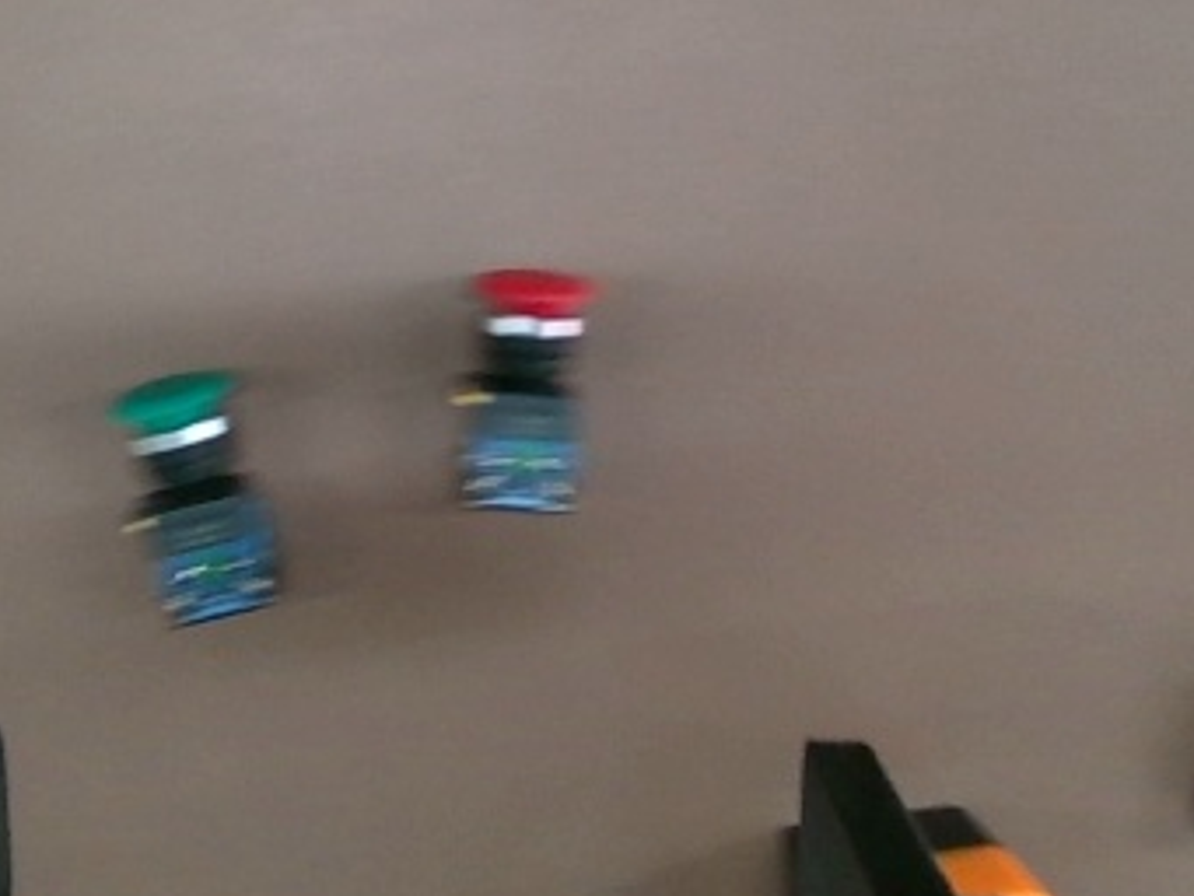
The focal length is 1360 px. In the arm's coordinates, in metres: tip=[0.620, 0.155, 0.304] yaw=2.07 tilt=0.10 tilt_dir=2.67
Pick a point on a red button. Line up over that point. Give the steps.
Red button: at (523, 393)
Spot straight below the gripper: (393, 403)
Error right in the image: about 0.042 m
Error up in the image: about 0.007 m
Image right, in the arm's axes = (cos(yaw), sin(yaw)) = (cos(2.07), sin(2.07)) = (-0.479, 0.878)
Image up, in the arm's axes = (-sin(yaw), cos(yaw)) = (-0.878, -0.479)
Move = error right * image right + error up * image up = 0.042 * (-0.479, 0.878) + 0.007 * (-0.878, -0.479) = (-0.026, 0.034) m
Goal = tip + move = (0.620, 0.155) + (-0.026, 0.034) = (0.594, 0.189) m
Length of the move = sqrt((-0.026)^2 + 0.034^2) = 0.043 m
Already lined up (within 0.02 m)? 0.043 >= 0.02, so no
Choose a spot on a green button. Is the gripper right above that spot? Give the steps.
Green button: at (194, 495)
Spot straight below the gripper: (393, 403)
Error right in the image: about -0.065 m
Error up in the image: about -0.026 m
Image right, in the arm's axes = (cos(yaw), sin(yaw)) = (cos(2.07), sin(2.07)) = (-0.479, 0.878)
Image up, in the arm's axes = (-sin(yaw), cos(yaw)) = (-0.878, -0.479)
Move = error right * image right + error up * image up = -0.065 * (-0.479, 0.878) + (-0.026) * (-0.878, -0.479) = (0.054, -0.045) m
Goal = tip + move = (0.620, 0.155) + (0.054, -0.045) = (0.674, 0.110) m
Length of the move = sqrt(0.054^2 + (-0.045)^2) = 0.070 m
Lined up (within 0.02 m)? 0.070 >= 0.02, so no
